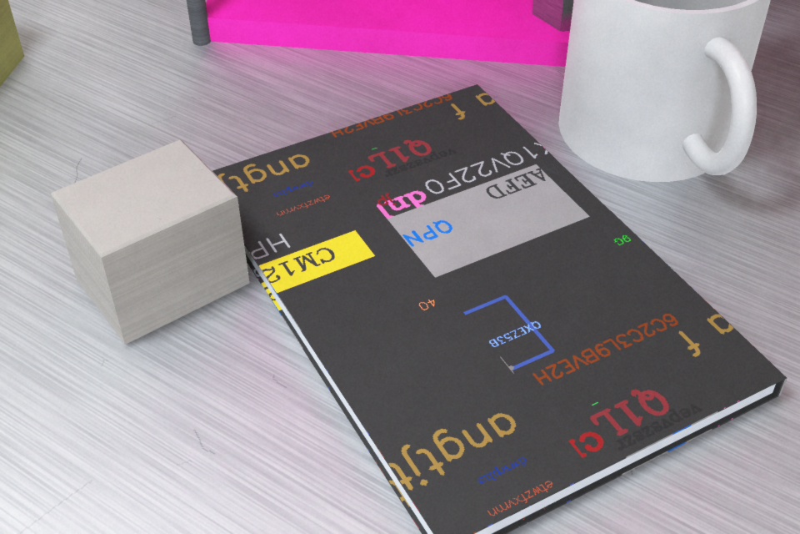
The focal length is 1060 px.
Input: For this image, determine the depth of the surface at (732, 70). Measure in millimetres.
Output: 433 millimetres.
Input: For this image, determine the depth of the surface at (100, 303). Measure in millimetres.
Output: 430 millimetres.
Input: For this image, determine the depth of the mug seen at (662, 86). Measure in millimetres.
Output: 463 millimetres.
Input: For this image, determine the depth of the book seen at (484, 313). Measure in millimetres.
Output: 423 millimetres.
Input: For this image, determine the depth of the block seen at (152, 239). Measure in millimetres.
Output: 402 millimetres.
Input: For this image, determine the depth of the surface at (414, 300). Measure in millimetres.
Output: 428 millimetres.
